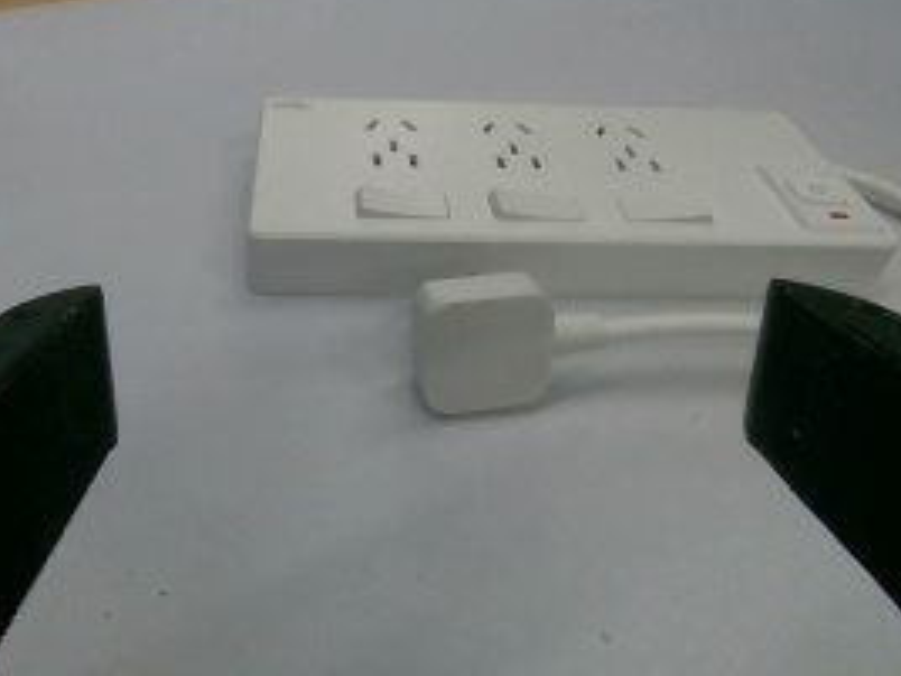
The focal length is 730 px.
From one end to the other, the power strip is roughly 20.5 centimeters.
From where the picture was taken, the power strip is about 24.2 centimeters away.
